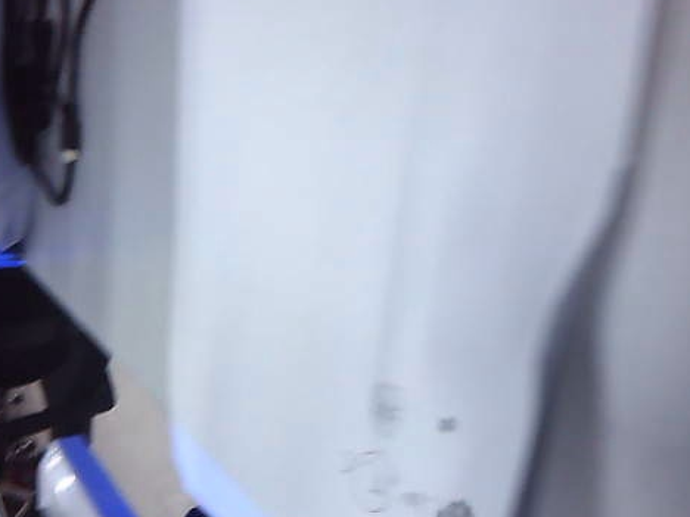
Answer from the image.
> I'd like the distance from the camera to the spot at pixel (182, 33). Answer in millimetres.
279
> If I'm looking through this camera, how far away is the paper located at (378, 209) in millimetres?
181
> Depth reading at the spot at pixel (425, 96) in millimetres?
164
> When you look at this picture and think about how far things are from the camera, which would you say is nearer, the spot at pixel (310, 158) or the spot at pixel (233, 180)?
spot at pixel (310, 158)
